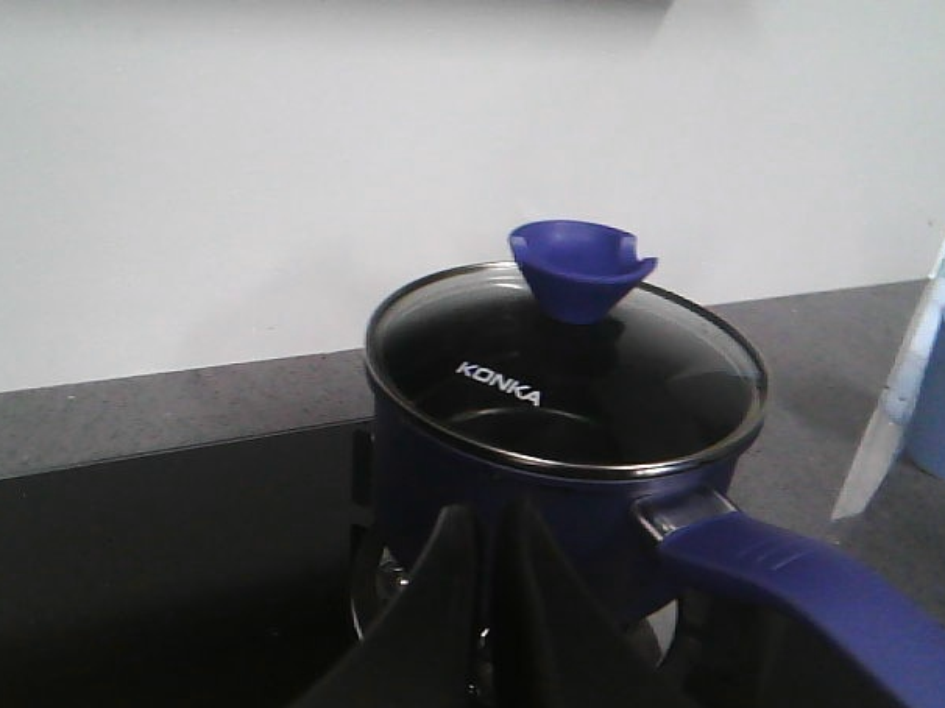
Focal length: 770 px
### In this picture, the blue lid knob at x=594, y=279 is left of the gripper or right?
right

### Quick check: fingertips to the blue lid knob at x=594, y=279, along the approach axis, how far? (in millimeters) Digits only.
168

